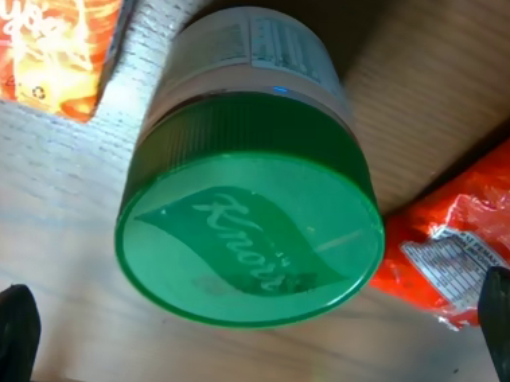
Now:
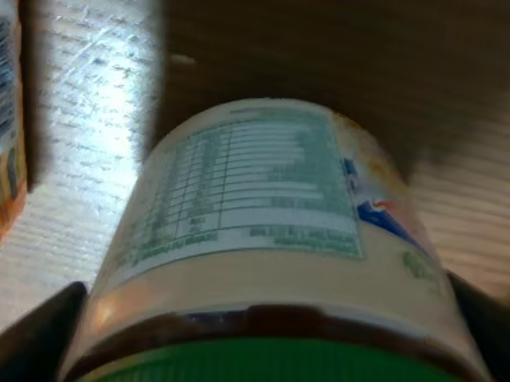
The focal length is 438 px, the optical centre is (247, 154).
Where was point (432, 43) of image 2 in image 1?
[377, 34]
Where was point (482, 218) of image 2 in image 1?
[387, 146]
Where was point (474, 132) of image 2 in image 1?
[391, 91]
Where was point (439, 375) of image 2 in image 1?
on the gripper
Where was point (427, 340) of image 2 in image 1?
on the gripper
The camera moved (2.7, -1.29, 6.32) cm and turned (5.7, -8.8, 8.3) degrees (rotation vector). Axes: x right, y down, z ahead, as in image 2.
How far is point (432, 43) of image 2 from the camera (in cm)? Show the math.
Match in image 1: (377, 34)
Lens distortion: small
With the camera's turn undone = (377, 34) rotated by (-5.7, 8.8, -8.3) degrees = (433, 51)
Disparity in y = 51 - 43 = 8 px, too small to triangulate
Estimated depth ≈ 9.3 cm
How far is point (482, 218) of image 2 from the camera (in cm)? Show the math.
Match in image 1: (387, 146)
Lens distortion: small
With the camera's turn undone = (387, 146) rotated by (-5.7, 8.8, -8.3) degrees = (466, 164)
Disparity in y = 164 - 218 = -54 px
Pixels from centre = 164 - 154 = 10 px
Depth = (focal length · move down - pixels from centre · move ahead) / disparity = (438 · (-1.29) - 10 · 6.32) / (-54) = (-565.02 - 63.2) / (-54) = -628.22 / (-54) = 11.6 cm
